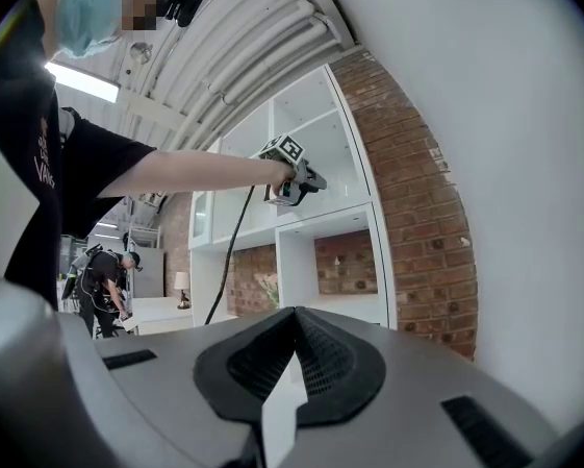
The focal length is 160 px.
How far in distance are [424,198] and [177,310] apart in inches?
81.32

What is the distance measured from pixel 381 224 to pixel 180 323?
5.421 ft

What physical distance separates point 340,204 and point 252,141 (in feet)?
2.647

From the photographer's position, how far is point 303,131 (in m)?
0.492

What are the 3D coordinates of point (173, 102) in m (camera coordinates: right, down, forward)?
(-1.448, -1.574, 1.282)

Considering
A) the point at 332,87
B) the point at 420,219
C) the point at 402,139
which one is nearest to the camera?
the point at 332,87

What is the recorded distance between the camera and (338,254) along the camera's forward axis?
67.1cm

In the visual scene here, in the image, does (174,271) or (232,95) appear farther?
(174,271)

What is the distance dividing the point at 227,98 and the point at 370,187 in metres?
1.507

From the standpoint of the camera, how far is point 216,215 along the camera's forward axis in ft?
2.486

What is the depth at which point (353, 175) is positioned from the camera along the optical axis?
59.7cm

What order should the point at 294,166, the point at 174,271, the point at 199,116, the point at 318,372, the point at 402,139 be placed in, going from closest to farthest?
the point at 318,372, the point at 294,166, the point at 402,139, the point at 199,116, the point at 174,271

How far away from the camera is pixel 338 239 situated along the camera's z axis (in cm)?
67.9

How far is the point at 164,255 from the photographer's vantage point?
2.471 meters

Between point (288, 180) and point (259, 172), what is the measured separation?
2.88 inches

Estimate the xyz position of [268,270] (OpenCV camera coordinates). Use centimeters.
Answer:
(-14.1, 21.5, 90.8)

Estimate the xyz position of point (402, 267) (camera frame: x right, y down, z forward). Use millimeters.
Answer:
(417, 129, 518)

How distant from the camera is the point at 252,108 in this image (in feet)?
4.223

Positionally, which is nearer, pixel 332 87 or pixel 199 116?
pixel 332 87

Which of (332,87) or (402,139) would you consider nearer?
(332,87)

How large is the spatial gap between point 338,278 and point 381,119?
2.630 feet

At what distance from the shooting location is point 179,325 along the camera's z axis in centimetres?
111.3

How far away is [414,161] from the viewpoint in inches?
20.36
